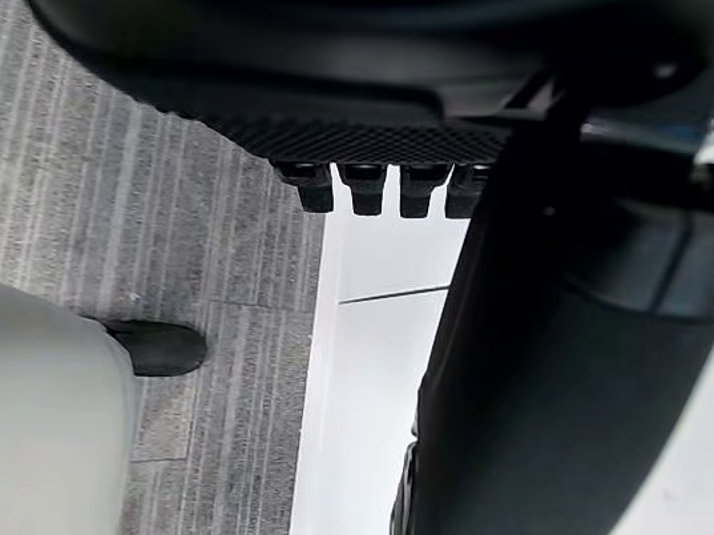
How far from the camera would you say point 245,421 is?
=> 58.6 centimetres.
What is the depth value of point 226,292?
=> 59.3 centimetres.
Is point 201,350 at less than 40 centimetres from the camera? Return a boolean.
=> False
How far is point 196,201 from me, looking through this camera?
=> 58.9 centimetres.
